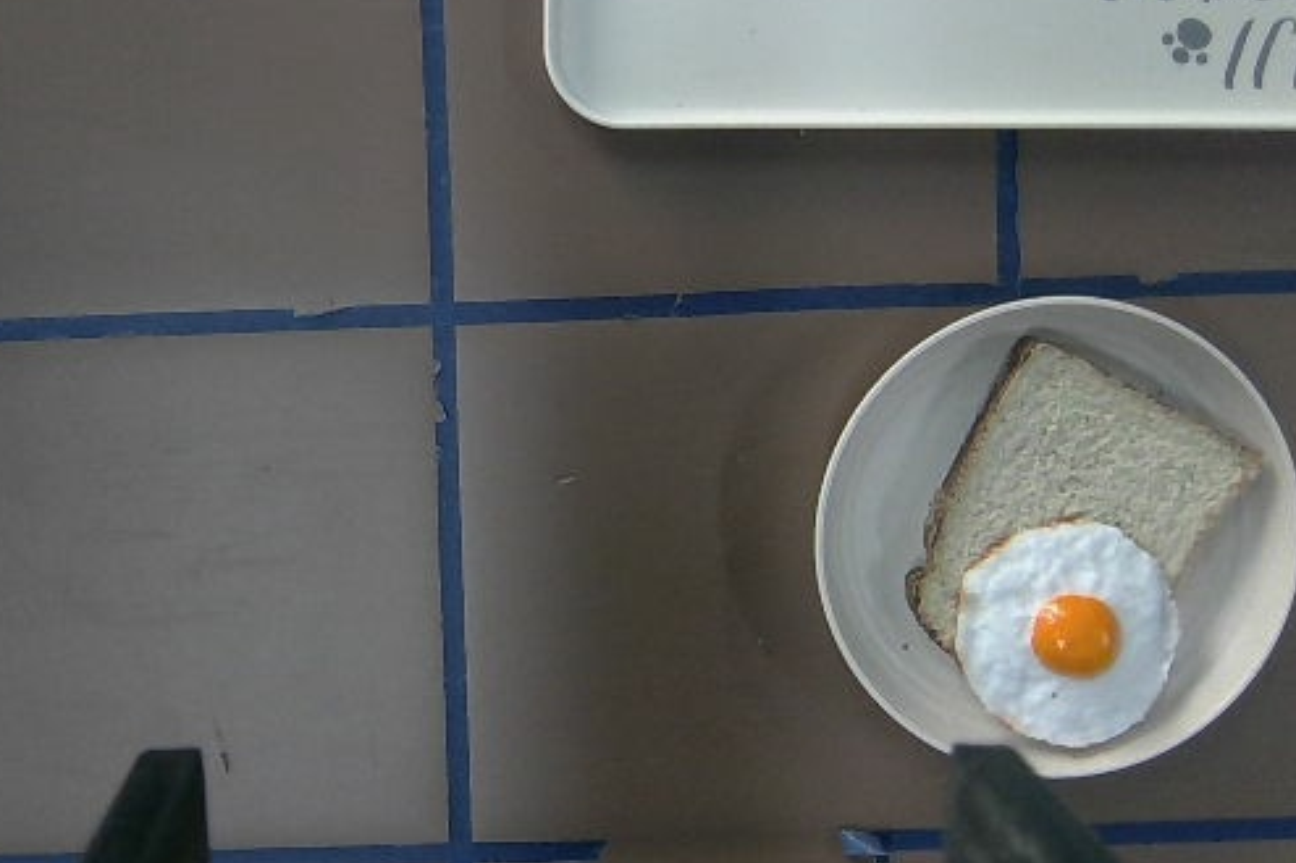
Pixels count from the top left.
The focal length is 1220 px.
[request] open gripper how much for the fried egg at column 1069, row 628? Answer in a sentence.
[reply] Measured across, the fried egg at column 1069, row 628 comes to 8.7 centimeters.
